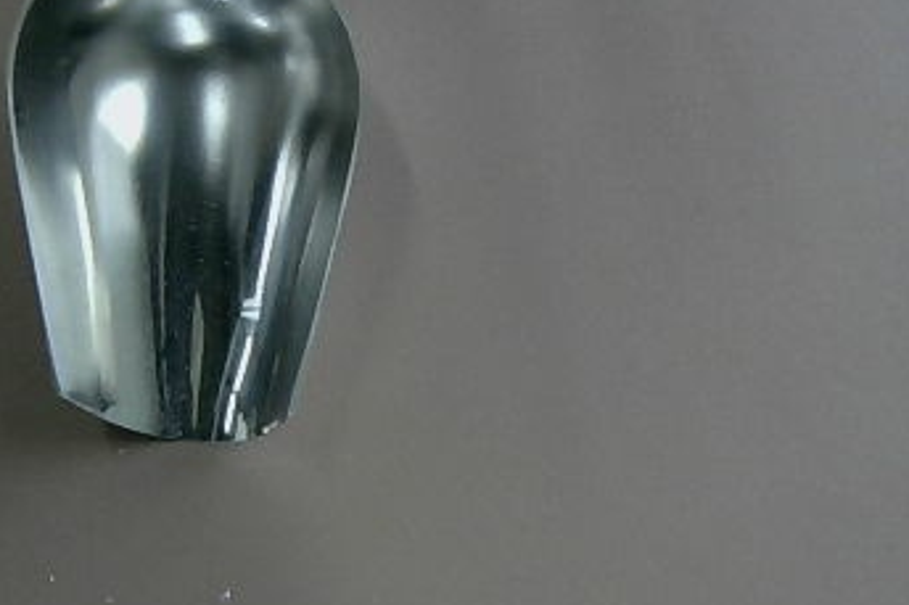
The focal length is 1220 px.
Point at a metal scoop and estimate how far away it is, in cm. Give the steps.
Position in the image: (186, 72)
Endpoints: (11, 77), (358, 77)
Apparent size = 358 - 11 = 347 px
Physical size ~ 9.3 cm
Distance from the camera = focal length * physical size / apparent size = 1220 * 9.3 / 347 = 32.7 cm
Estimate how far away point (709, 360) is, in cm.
36.4
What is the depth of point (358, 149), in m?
0.37
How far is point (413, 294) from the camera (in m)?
0.37
